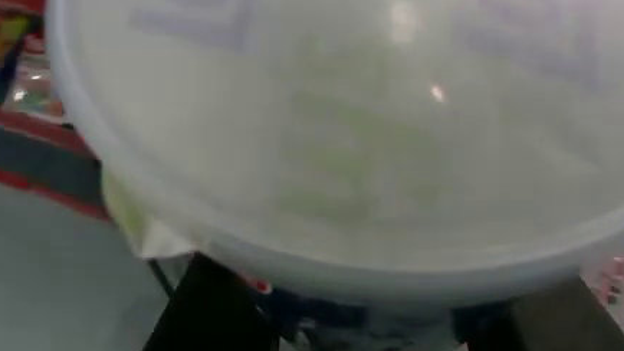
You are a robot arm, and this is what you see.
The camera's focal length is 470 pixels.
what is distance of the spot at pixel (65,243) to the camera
1.28 meters
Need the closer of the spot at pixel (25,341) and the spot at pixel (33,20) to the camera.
the spot at pixel (33,20)
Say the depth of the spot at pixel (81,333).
1.19 meters
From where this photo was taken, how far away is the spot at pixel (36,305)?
1.24 meters
